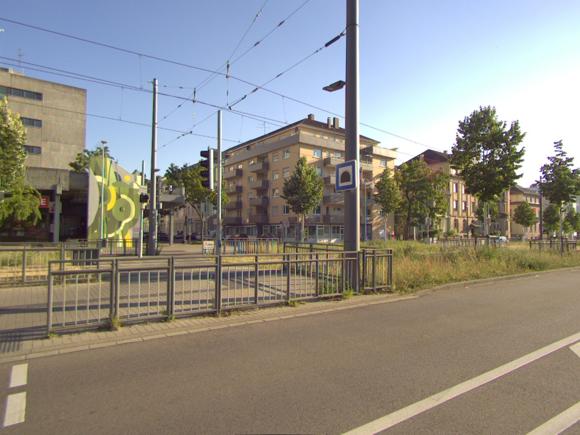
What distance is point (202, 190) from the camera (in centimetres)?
3923

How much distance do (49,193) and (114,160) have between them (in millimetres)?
8884

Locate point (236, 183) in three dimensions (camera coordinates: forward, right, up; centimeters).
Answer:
(6428, -965, 586)

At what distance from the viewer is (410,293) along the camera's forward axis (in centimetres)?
794

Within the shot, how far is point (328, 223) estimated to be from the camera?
181ft

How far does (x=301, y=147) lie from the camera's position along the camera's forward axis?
171ft

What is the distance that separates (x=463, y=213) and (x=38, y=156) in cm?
7890

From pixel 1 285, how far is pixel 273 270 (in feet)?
22.1

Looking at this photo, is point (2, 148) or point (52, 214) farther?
point (52, 214)

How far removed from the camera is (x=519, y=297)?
7869 millimetres

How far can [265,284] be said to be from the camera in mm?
8805

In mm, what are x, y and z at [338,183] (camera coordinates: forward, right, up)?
(8022, 1073, 733)

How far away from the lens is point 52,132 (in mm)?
47955

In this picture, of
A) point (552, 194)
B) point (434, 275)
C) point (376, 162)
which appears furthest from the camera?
point (376, 162)

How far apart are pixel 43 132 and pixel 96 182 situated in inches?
878

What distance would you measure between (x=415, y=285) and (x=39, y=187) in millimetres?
34399

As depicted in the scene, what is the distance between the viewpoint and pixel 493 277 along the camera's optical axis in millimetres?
10454

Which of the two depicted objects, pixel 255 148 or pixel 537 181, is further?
pixel 255 148

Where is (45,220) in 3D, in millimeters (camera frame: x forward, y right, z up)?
(40689, -28543, -371)

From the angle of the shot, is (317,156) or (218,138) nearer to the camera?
(218,138)

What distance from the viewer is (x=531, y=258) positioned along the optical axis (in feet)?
44.9

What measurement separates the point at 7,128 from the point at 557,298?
63.0ft

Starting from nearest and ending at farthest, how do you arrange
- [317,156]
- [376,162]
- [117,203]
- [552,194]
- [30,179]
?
1. [552,194]
2. [30,179]
3. [117,203]
4. [317,156]
5. [376,162]
